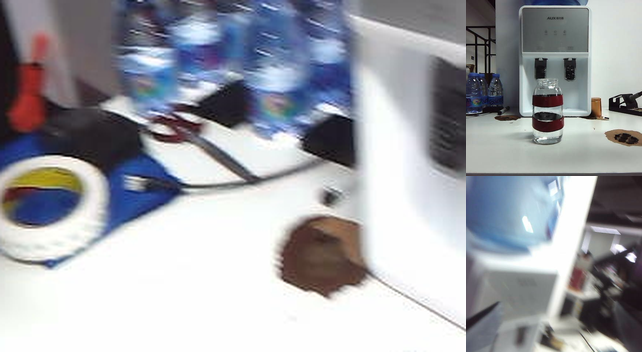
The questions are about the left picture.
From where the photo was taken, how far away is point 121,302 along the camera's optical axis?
2.070 feet

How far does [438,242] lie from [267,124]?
0.864ft

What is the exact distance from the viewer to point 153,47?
0.874 metres

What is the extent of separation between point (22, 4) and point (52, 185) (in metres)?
2.040

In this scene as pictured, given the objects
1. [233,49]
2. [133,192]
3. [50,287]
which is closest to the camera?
[50,287]

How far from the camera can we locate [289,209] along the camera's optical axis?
726 mm

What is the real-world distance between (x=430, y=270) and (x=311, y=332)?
0.105 meters

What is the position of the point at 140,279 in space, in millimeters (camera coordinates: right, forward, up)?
(-81, 654, -90)

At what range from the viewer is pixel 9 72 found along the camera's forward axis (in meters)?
3.060

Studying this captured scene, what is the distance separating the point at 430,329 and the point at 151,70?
1.493 feet

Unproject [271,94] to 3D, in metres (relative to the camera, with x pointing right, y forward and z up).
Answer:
(0.040, 0.801, 0.085)

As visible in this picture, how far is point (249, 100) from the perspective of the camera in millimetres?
828

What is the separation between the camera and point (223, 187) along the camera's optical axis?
76.1cm

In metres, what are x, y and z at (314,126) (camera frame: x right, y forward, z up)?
(0.087, 0.827, 0.054)

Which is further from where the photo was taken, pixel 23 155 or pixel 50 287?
pixel 23 155

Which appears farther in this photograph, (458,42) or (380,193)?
(380,193)

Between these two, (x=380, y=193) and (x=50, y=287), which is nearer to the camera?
(x=380, y=193)

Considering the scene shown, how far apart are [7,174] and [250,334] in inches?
11.84

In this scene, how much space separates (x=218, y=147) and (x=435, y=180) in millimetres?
301

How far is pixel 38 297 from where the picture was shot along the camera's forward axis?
646 mm

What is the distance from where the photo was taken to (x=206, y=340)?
0.586m

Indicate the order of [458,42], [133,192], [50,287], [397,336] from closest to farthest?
[458,42], [397,336], [50,287], [133,192]

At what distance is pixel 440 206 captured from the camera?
59.9 cm
